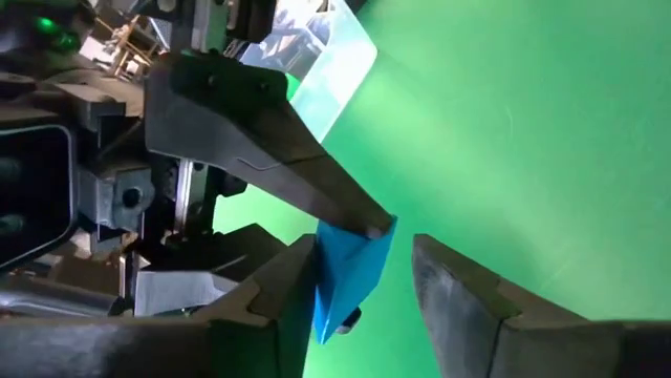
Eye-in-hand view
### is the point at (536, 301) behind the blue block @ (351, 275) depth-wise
No

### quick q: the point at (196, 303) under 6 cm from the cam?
No

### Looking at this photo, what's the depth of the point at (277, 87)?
~13.4 cm

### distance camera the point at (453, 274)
~7.7 cm

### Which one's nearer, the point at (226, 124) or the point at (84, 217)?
The point at (226, 124)

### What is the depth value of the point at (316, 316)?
~10.0 cm

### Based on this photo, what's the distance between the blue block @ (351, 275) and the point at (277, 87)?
~7.9 cm

